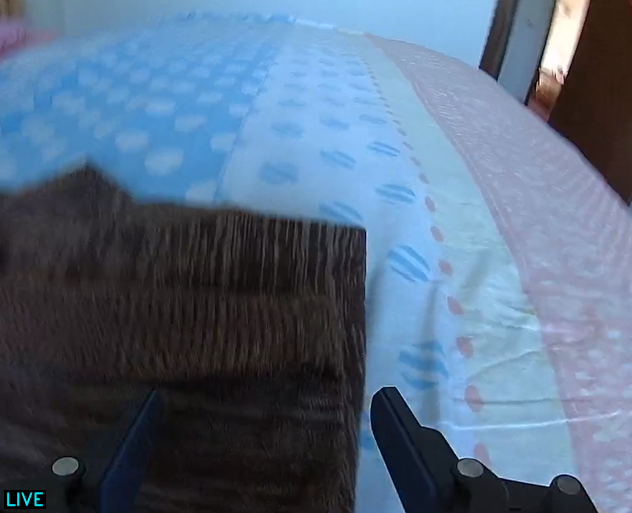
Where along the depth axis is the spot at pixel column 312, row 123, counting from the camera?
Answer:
Roughly 371 millimetres
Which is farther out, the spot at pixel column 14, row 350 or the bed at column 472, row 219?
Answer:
The bed at column 472, row 219
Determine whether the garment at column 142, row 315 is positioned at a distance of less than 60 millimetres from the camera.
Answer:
Nope
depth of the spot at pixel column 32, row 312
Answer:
Roughly 143 millimetres
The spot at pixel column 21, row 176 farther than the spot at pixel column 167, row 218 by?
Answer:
Roughly 47 millimetres
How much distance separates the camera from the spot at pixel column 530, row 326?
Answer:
Roughly 222 millimetres
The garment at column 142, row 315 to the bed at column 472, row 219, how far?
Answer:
Roughly 267 millimetres
